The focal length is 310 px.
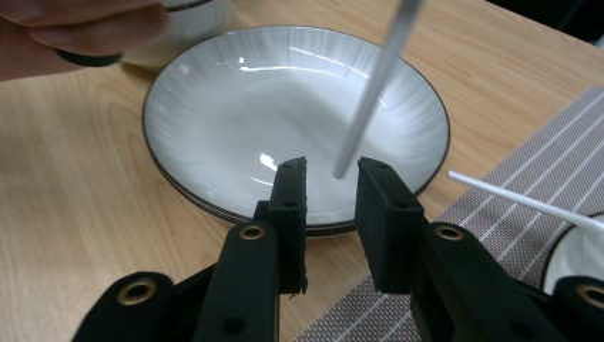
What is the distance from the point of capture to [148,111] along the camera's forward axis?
0.559ft

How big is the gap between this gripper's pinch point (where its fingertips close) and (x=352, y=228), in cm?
3.3

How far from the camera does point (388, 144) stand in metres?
0.20

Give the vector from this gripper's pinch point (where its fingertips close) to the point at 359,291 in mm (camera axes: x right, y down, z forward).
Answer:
(20, 54, 42)

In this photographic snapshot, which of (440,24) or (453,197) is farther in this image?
(440,24)

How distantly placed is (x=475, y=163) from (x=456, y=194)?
0.04m

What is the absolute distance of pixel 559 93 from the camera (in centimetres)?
28.5

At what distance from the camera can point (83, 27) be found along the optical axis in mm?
102

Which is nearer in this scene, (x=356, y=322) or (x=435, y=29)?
(x=356, y=322)

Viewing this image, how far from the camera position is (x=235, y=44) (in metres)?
0.23

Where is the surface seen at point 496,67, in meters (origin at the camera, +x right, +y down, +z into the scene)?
(0.195, -0.102, 0.307)

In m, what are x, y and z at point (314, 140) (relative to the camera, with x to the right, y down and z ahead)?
(0.008, -0.020, 0.209)

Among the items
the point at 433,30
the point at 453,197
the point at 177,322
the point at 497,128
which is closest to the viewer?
the point at 177,322

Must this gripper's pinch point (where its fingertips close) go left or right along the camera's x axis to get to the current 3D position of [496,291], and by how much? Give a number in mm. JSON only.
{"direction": "right", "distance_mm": 25}

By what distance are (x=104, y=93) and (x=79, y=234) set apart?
0.12m

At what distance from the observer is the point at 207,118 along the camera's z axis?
0.677 ft

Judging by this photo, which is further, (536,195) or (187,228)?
(536,195)

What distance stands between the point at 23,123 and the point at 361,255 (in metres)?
0.24

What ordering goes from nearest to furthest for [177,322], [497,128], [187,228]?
[177,322] → [187,228] → [497,128]

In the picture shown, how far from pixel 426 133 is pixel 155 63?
0.20 m

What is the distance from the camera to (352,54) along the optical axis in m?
0.24

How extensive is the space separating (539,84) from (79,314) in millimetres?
389

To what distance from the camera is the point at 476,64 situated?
308 millimetres

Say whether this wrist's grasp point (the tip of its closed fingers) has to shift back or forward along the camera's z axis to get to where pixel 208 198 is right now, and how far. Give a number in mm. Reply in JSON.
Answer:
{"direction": "forward", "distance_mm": 47}

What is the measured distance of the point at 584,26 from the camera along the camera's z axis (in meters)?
1.49

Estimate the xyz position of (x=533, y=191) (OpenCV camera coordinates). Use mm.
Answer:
(155, 14, 205)

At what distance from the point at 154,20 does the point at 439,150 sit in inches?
5.83
